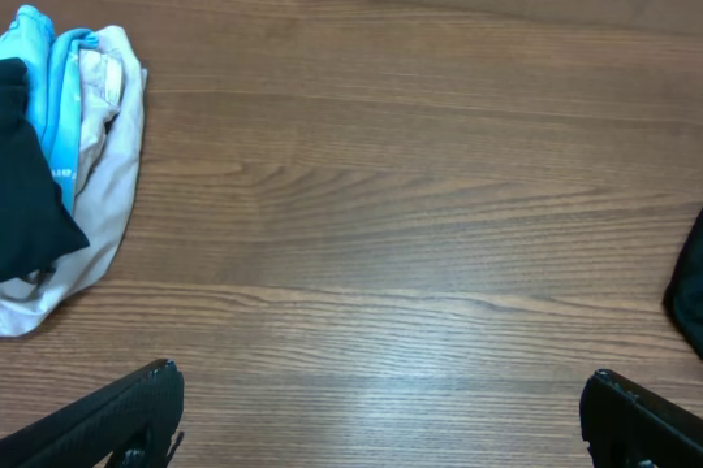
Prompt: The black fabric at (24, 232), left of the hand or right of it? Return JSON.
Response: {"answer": "left"}

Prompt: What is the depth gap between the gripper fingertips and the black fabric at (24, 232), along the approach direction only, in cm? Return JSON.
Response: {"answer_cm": 15.7}

